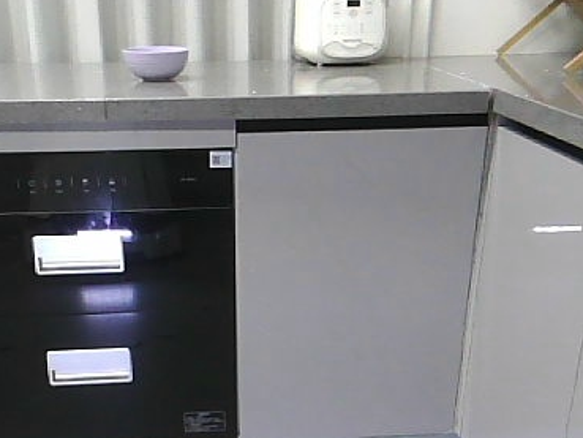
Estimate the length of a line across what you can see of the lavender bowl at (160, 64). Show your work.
True size ≈ 11.0 cm
Opposite edges: (127, 64), (184, 64)
Size in pixels = 184 - 127 = 57 px
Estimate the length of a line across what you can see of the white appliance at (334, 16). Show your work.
True size ≈ 20.4 cm
Opposite edges: (296, 16), (386, 16)
Size in pixels = 386 - 296 = 90 px
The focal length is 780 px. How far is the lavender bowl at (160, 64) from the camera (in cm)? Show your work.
Depth = focal length × true size / size in pixels = 780 × 11.0 / 57 = 150.5 cm
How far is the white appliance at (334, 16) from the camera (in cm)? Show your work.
Depth = focal length × true size / size in pixels = 780 × 20.4 / 90 = 176.8 cm
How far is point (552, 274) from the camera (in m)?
1.21
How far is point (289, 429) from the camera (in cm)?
166.8
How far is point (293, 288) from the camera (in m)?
1.53
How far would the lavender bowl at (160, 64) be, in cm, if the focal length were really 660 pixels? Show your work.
Depth = focal length × true size / size in pixels = 660 × 11.0 / 57 = 127.4 cm
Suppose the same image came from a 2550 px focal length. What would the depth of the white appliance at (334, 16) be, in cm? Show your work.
Depth = focal length × true size / size in pixels = 2550 × 20.4 / 90 = 578.0 cm
